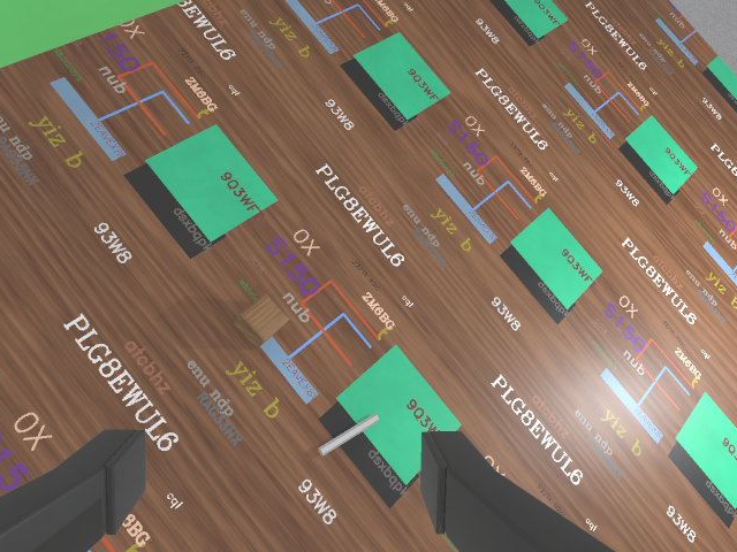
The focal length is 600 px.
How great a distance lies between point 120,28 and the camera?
0.498 metres

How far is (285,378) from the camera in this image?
1.461 feet

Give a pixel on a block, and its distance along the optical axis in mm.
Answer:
(260, 321), 426 mm

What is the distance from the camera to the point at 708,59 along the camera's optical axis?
83.7 centimetres

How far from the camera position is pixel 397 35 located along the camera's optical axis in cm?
62.2

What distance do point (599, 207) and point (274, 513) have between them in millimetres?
456

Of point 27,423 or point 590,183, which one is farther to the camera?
point 590,183

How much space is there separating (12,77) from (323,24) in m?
0.285

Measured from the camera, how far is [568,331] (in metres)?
0.568

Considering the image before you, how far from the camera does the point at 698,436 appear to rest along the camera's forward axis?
584 millimetres

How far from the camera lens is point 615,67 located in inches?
29.44

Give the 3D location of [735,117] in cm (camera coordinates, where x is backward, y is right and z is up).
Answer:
(-80.9, 48.4, 20.9)

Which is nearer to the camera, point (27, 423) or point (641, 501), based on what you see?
point (27, 423)

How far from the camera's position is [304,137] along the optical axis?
0.531 m

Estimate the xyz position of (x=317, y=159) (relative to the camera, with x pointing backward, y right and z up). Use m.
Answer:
(-0.528, -0.046, 0.104)

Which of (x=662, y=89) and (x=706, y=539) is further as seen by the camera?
(x=662, y=89)

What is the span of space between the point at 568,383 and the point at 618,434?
65mm

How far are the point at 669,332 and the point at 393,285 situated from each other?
0.308 metres
